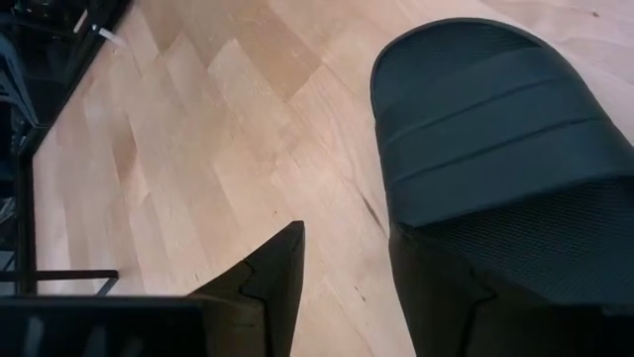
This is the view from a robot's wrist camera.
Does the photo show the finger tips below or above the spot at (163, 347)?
above
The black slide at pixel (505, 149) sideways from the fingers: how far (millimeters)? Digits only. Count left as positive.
-60
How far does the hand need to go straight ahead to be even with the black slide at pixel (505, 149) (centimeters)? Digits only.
2.2
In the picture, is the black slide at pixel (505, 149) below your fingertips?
no
